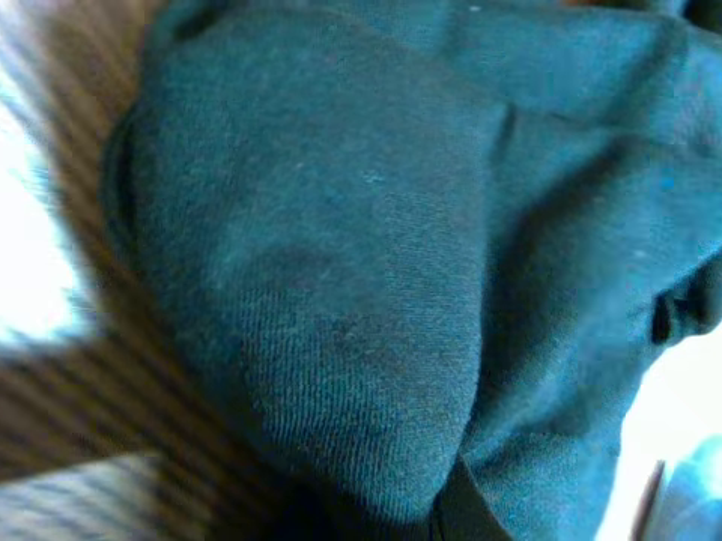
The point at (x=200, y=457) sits 9.3 cm from the camera.
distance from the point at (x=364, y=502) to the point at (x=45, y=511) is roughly 4.9 cm
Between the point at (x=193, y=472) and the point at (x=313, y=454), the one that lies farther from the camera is the point at (x=193, y=472).
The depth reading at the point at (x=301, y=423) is 6.9 cm.
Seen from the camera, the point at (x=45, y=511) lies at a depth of 7.5 cm.
